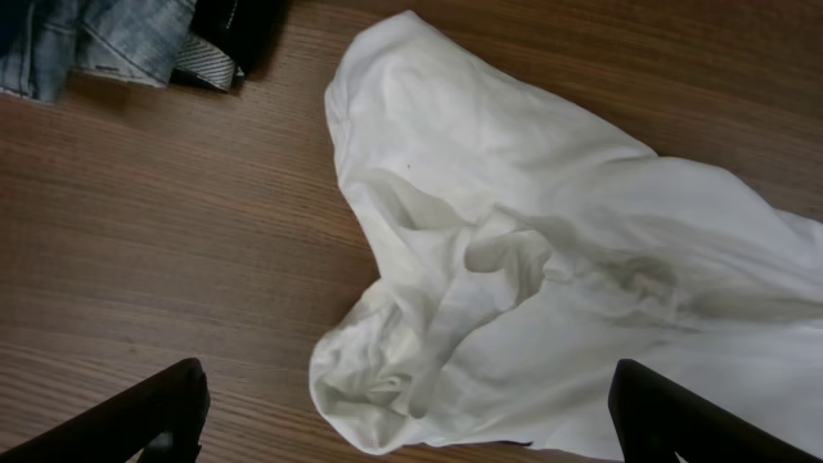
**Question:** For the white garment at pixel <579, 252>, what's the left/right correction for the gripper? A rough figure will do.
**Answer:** 0.10 meters right

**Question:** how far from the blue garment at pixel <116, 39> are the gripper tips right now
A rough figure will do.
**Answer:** Around 0.20 meters

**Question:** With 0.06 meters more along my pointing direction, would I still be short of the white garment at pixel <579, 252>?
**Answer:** Yes

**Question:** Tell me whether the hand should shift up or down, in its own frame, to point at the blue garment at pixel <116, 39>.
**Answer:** Up

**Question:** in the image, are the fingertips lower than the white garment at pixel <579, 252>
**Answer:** Yes

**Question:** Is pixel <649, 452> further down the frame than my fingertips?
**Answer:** Yes

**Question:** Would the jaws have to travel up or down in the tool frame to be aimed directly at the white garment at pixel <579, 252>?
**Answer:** Down

